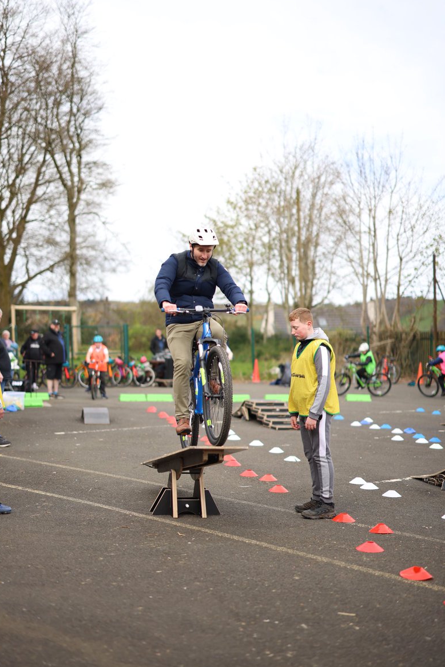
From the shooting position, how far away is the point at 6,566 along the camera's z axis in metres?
4.73

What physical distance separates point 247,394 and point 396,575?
17789mm

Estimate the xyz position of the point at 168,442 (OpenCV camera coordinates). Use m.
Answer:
(-0.82, 1.66, 11.31)

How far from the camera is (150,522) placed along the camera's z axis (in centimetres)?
606

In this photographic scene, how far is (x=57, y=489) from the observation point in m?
7.39

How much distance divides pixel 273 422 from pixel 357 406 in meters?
5.52

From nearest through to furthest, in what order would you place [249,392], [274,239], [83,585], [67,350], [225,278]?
[83,585]
[225,278]
[249,392]
[67,350]
[274,239]

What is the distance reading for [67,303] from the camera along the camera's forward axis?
3687 cm

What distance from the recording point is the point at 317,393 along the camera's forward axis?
6308 mm

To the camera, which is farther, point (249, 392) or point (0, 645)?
point (249, 392)

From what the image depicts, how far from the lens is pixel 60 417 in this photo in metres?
14.7

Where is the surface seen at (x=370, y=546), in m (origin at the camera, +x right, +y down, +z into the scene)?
(1.04, 1.49, 5.23)

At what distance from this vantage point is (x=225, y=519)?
6256 mm

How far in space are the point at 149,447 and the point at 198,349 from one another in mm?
4245

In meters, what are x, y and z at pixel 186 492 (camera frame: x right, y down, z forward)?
(-0.34, 1.49, 6.95)

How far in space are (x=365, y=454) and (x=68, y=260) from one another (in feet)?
84.0

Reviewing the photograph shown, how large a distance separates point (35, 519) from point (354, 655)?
343 centimetres

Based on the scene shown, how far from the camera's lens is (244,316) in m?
49.4

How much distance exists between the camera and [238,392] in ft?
79.1

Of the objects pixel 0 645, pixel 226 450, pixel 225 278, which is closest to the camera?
pixel 0 645

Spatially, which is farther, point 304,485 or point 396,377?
point 396,377

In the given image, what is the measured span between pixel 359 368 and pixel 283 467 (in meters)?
13.6

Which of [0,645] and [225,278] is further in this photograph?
[225,278]
